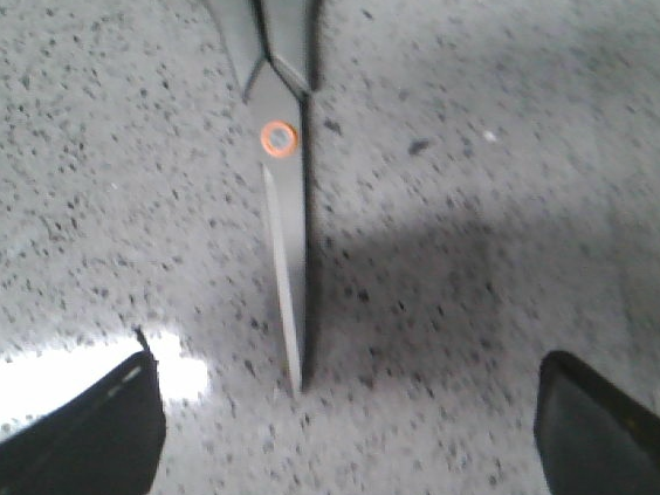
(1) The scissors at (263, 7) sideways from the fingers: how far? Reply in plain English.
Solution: Compared with the fingertips, the scissors at (263, 7) sits off to the side by 2.9 centimeters left.
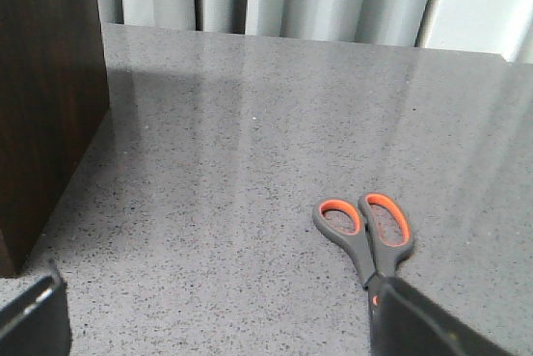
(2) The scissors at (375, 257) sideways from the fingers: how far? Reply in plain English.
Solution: Compared with the fingertips, the scissors at (375, 257) sits off to the side by 11.4 centimeters right.
